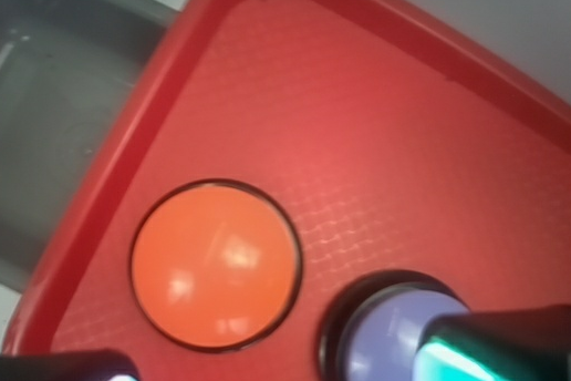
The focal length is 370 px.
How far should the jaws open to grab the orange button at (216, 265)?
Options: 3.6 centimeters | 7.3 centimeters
7.3 centimeters
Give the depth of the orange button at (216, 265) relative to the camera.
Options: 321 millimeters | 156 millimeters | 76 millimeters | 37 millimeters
156 millimeters
